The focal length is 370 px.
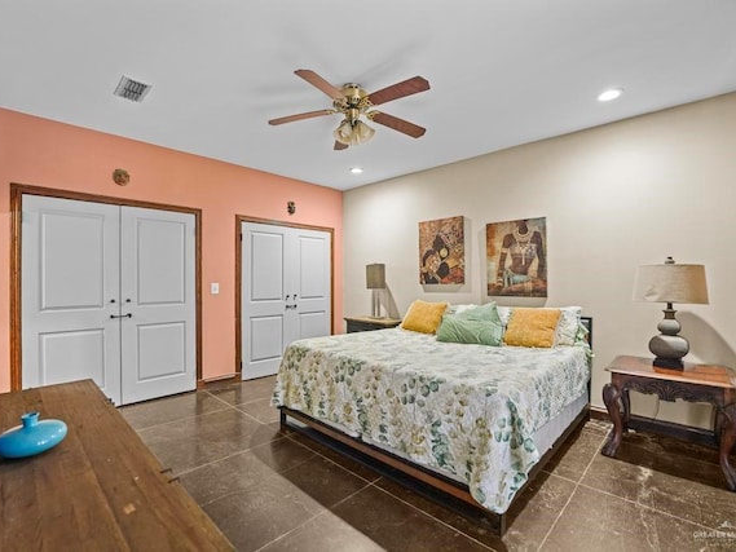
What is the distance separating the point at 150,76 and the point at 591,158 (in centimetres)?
371

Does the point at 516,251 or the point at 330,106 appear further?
the point at 516,251

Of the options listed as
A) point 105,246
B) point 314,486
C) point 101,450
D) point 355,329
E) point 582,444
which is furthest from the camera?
point 355,329

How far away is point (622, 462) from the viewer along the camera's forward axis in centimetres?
265

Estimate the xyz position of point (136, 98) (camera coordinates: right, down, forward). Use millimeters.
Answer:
(-1806, -1381, 2832)

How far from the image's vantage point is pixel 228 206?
445 cm

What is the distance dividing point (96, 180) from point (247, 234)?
165 cm

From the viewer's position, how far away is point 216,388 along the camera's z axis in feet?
13.9

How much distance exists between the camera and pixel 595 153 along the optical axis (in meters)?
3.49

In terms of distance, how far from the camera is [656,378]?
8.40 ft

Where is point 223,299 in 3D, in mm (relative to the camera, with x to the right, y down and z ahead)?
(-1743, 278, 4405)

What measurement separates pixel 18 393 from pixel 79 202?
7.42 ft

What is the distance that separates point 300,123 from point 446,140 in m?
1.47

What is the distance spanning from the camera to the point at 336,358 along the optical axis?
2.76 m

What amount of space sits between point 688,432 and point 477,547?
2.35 m

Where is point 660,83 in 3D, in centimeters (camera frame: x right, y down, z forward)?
(208, -138, 275)

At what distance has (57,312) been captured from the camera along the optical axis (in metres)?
3.23

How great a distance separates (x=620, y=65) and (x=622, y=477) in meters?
2.67

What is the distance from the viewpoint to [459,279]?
4.40m

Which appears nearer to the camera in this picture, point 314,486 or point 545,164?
point 314,486

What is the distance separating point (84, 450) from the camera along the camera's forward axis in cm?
119

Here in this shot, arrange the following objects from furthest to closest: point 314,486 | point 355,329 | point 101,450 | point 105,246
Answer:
1. point 355,329
2. point 105,246
3. point 314,486
4. point 101,450
